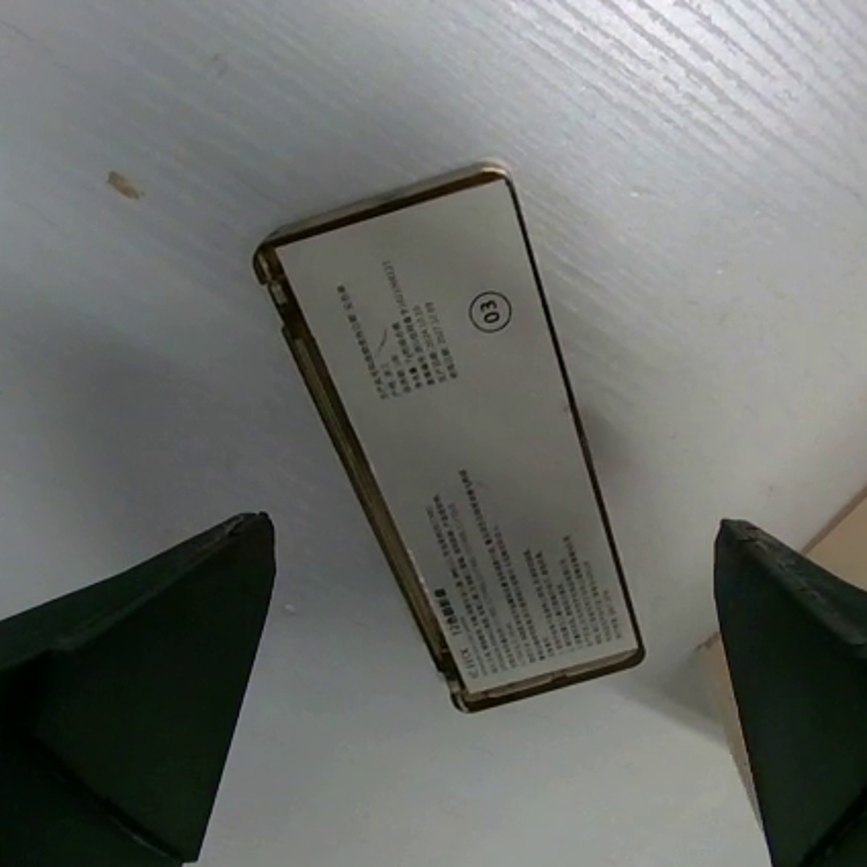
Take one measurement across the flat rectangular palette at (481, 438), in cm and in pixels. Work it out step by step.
Actual size: about 5.1 cm
Endpoints: (351, 479), (575, 409)
Size in the image = sqrt((575 - 351)^2 + (479 - 409)^2) = 235 px
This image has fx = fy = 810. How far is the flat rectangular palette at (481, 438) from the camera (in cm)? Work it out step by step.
Distance from the camera = focal length * actual size / size in the image = 810 * 5.1 / 235 = 17.6 cm
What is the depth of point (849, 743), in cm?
8.7
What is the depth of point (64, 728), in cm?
8.4
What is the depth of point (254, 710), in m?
0.216
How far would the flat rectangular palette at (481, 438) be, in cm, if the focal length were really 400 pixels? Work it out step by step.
Distance from the camera = focal length * actual size / size in the image = 400 * 5.1 / 235 = 8.7 cm
